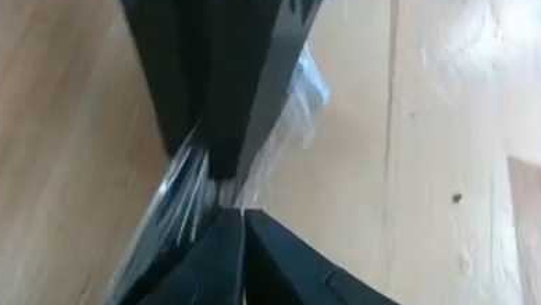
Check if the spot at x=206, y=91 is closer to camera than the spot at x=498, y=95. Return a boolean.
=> True
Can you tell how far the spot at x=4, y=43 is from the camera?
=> 9.9 cm.
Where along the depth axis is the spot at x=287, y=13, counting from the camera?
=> 8.7 cm.
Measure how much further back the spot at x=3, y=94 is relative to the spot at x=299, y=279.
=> 2.3 cm.
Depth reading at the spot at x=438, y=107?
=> 14.0 cm.
